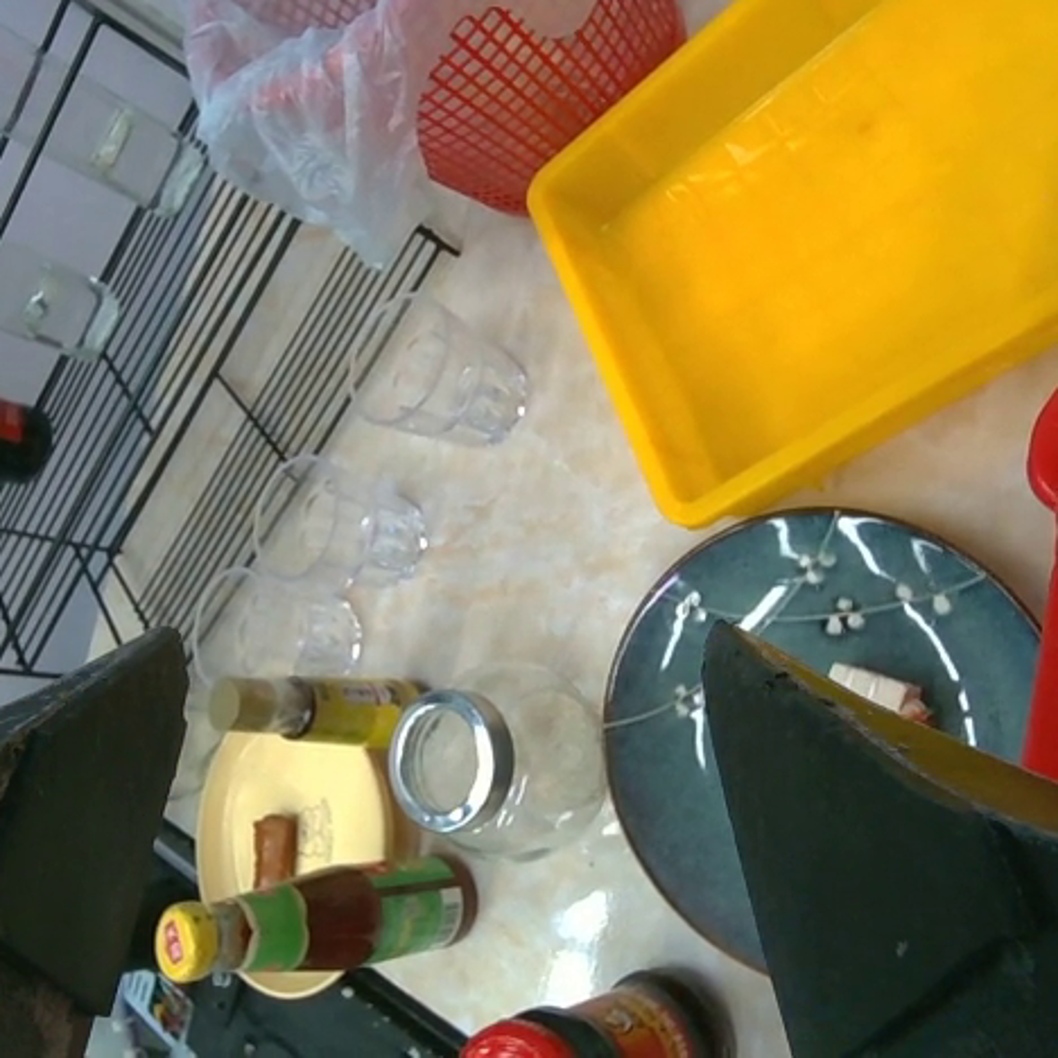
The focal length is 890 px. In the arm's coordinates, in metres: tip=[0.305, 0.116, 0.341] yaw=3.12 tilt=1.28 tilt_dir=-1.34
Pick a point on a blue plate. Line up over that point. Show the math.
Blue plate: at (855, 588)
Going straight down, the gripper lands at: (919, 749)
Gap right in the picture ≈ -0.014 m
Gap up in the picture ≈ 0.073 m
Picture right, in the arm's axes = (cos(yaw), sin(yaw)) = (cos(3.12), sin(3.12)) = (-1.000, 0.022)
Picture up, in the arm's axes = (-sin(yaw), cos(yaw)) = (-0.022, -1.000)
Move = gap right · picture right + gap up · picture up = -0.014 · (-1.000, 0.022) + 0.073 · (-0.022, -1.000) = (0.012, -0.073) m
Target = tip + move = (0.305, 0.116) + (0.012, -0.073) = (0.317, 0.043) m
Distance to move = √(0.012² + (-0.073)²) = 0.074 m
Lined up before the move (within 0.02 m)? 0.074 ≥ 0.02, so no
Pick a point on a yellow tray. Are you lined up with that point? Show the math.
Yellow tray: at (835, 220)
Going straight down, the gripper lands at: (919, 749)
Gap right in the picture ≈ 0.001 m
Gap up in the picture ≈ 0.272 m
Picture right, in the arm's axes = (cos(yaw), sin(yaw)) = (cos(3.12), sin(3.12)) = (-1.000, 0.022)
Picture up, in the arm's axes = (-sin(yaw), cos(yaw)) = (-0.022, -1.000)
Move = gap right · picture right + gap up · picture up = 0.001 · (-1.000, 0.022) + 0.272 · (-0.022, -1.000) = (-0.007, -0.272) m
Target = tip + move = (0.305, 0.116) + (-0.007, -0.272) = (0.298, -0.156) m
Distance to move = √((-0.007)² + (-0.272)²) = 0.272 m
Lined up (within 0.02 m)? 0.272 ≥ 0.02, so no
